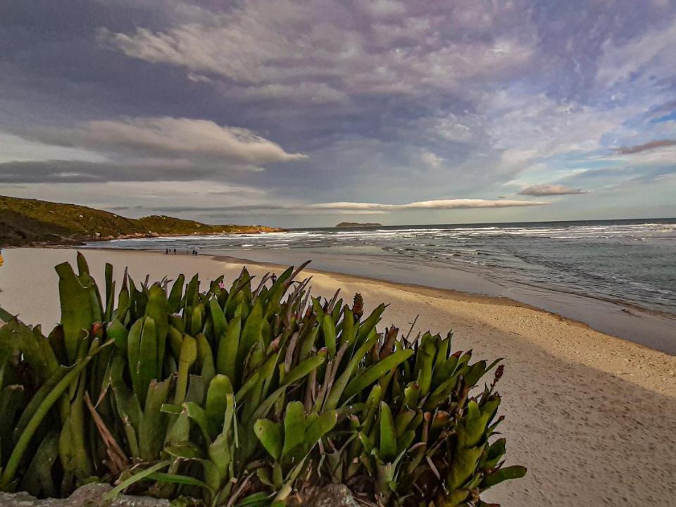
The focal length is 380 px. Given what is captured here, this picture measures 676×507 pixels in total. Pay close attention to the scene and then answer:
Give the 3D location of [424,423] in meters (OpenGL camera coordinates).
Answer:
(0.27, -0.52, -1.12)

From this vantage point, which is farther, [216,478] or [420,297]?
[420,297]

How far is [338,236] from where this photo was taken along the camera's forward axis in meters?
56.6

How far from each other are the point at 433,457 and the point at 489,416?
231 millimetres

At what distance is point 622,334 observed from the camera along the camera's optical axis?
251 inches

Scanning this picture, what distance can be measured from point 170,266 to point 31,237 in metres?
12.2

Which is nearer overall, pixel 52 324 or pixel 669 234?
pixel 52 324

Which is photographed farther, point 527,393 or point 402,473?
point 527,393

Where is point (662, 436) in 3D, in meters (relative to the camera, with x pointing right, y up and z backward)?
(2.80, -1.58, -2.93)

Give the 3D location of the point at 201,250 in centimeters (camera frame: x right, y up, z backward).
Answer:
(-972, 21, -2882)

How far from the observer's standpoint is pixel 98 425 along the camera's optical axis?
3.43 feet

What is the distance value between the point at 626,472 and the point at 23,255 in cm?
1507

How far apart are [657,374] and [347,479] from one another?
17.2 ft

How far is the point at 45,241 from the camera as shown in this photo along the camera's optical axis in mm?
23305

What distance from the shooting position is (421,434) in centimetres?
115

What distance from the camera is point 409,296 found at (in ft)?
30.1

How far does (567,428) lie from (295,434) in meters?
3.00

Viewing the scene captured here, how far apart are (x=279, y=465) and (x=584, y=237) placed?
135 feet

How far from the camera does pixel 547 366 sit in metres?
4.50

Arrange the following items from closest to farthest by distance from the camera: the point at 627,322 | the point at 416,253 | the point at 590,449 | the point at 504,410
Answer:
the point at 590,449 < the point at 504,410 < the point at 627,322 < the point at 416,253

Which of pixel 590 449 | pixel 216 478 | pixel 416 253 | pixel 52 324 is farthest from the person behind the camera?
pixel 416 253

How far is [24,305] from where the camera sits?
5523mm

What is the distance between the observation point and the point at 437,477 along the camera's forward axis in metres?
1.09
